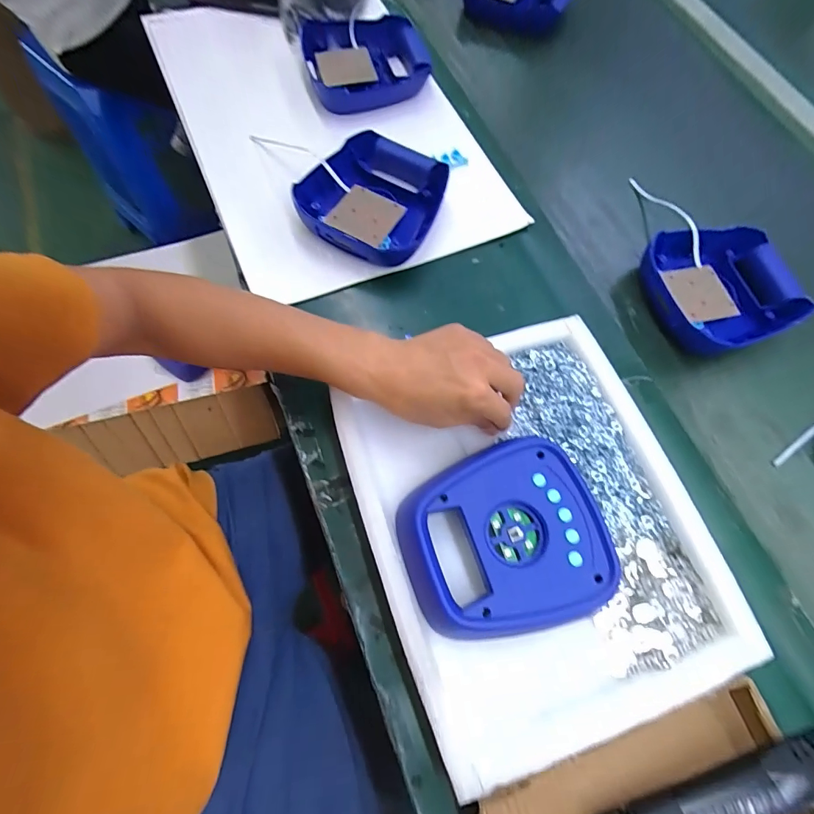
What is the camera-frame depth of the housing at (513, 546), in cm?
36.6
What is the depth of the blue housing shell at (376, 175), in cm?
53.9
